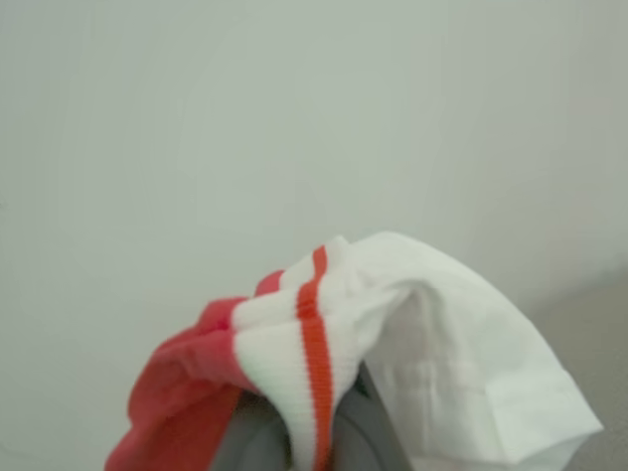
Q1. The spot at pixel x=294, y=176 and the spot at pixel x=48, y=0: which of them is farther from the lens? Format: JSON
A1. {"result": "spot at pixel x=294, y=176"}

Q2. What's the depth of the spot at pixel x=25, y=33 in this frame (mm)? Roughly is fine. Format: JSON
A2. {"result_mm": 419}

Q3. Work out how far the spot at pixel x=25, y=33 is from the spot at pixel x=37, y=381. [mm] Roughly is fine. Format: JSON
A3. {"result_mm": 327}

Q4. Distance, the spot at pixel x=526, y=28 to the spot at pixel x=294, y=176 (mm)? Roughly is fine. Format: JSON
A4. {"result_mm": 469}

